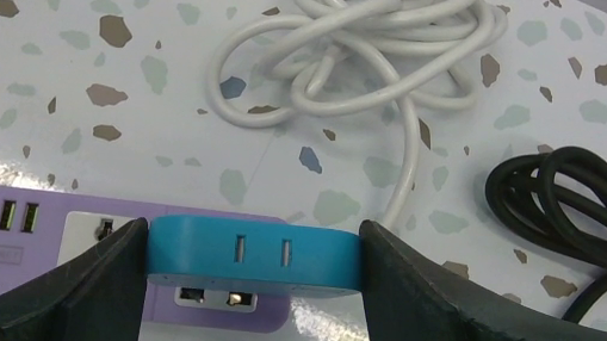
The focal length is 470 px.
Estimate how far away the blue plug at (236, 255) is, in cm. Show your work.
Actual size ≈ 6.0 cm
Edge pixels: (148, 248), (361, 265)
Apparent size = √((361 − 148)² + (265 − 248)²) = 214 px
Depth = focal length × actual size ÷ apparent size = 470 × 6.0 ÷ 214 = 13.2 cm
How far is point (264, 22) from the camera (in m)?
0.226
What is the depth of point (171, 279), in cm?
13.4
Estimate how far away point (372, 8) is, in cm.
18.9
